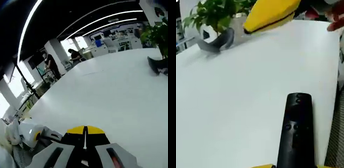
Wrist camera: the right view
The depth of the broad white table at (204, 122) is 19.8 centimetres.
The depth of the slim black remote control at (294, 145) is 10.6 centimetres.
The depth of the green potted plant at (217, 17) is 51.5 centimetres.
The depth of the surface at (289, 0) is 7.5 centimetres.
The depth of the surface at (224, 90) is 26.2 centimetres.
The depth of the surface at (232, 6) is 50.0 centimetres.
